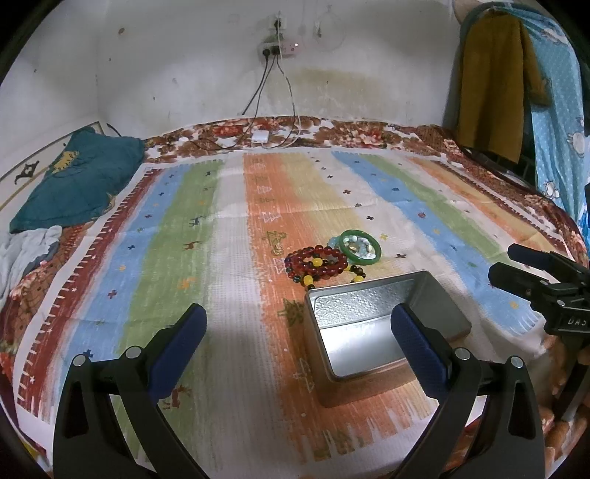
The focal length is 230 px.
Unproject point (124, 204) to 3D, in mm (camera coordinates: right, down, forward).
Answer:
(-475, -106, 475)

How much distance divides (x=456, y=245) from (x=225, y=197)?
0.511 meters

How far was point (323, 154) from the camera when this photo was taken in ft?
2.537

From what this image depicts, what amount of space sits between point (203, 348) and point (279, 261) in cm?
16.9

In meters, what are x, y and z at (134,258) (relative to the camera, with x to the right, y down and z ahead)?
(-0.286, 0.026, 0.317)

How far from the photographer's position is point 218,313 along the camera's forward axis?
0.819ft

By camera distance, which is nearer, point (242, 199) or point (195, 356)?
point (195, 356)

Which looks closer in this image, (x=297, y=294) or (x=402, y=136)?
(x=297, y=294)

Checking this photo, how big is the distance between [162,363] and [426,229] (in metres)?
0.480

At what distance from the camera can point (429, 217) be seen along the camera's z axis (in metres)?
0.457

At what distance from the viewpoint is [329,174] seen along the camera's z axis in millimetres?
623

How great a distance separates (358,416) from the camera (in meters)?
0.157

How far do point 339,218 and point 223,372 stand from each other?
340mm

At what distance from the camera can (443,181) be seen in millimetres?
684

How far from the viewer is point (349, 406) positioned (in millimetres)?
166

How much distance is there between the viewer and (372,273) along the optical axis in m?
0.318

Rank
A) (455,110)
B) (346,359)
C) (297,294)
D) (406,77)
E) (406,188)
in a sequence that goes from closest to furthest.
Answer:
(346,359) → (297,294) → (406,188) → (406,77) → (455,110)

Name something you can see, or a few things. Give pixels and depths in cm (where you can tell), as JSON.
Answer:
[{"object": "red bead bracelet", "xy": [317, 260]}, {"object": "white charger", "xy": [260, 136], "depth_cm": 89.8}, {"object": "green bangle", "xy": [360, 246]}, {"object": "teal pillow", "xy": [77, 181]}, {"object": "striped cloth", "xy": [184, 228], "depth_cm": 39.0}]
